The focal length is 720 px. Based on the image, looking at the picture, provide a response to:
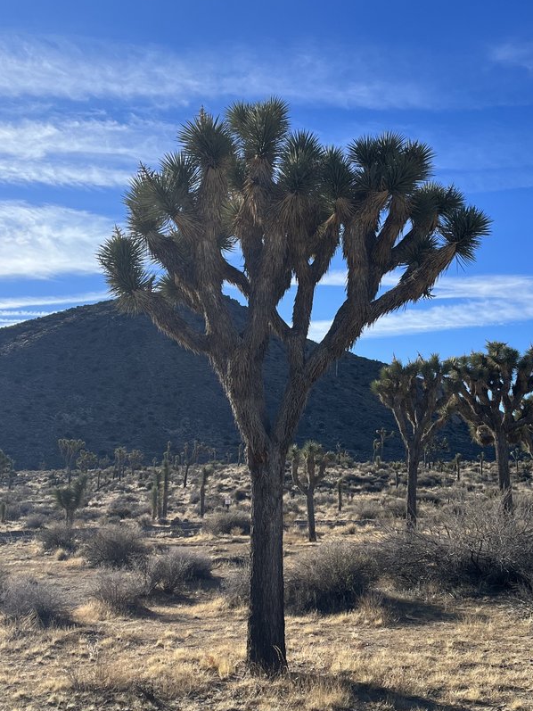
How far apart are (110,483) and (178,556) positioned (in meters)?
30.9

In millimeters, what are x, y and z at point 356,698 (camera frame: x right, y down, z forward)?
(1073, 4005, 8481)

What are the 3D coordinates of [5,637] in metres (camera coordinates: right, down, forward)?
(-4.41, 4.79, 12.72)

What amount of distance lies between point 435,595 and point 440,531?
3950 millimetres

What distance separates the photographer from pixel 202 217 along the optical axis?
412 inches

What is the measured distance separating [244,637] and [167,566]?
17.4 feet

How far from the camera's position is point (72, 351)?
248ft

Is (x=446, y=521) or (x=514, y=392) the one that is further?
(x=514, y=392)

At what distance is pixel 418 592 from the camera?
14714mm

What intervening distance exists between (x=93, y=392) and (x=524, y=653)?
6187 cm

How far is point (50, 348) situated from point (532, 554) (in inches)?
2661

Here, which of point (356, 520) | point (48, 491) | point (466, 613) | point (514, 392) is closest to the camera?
point (466, 613)

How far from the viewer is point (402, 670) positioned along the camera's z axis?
943cm

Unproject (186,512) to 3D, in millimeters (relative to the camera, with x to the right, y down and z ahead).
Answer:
(-4036, 8025, 37449)

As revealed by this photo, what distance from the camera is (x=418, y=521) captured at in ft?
68.5

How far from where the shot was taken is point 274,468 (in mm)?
9963

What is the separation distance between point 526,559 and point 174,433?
5063 cm

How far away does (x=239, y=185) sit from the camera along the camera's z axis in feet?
34.2

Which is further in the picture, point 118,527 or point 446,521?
point 118,527

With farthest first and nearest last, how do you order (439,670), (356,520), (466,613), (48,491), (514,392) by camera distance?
(48,491), (356,520), (514,392), (466,613), (439,670)

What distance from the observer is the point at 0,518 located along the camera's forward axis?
37230 millimetres

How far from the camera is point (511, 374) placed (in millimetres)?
21587

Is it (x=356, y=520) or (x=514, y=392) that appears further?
(x=356, y=520)
